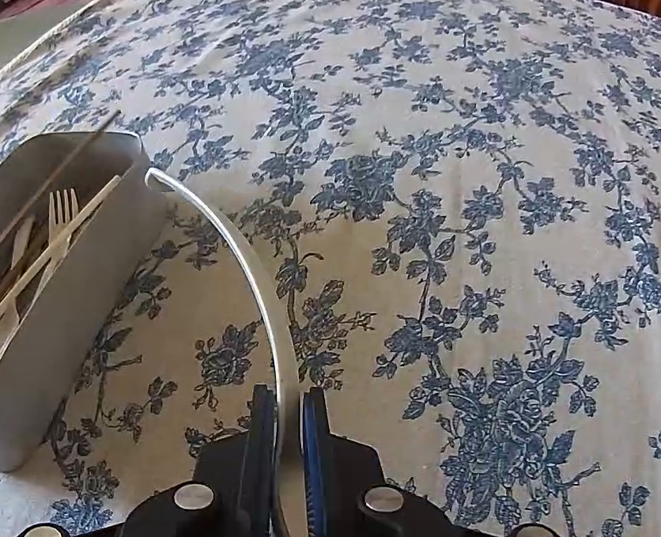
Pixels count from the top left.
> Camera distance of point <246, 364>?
Around 23.0 centimetres
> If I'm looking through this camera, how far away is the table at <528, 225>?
Around 27.2 centimetres
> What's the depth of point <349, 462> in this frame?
Around 9.2 centimetres
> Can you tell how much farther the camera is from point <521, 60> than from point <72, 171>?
Around 8.7 centimetres
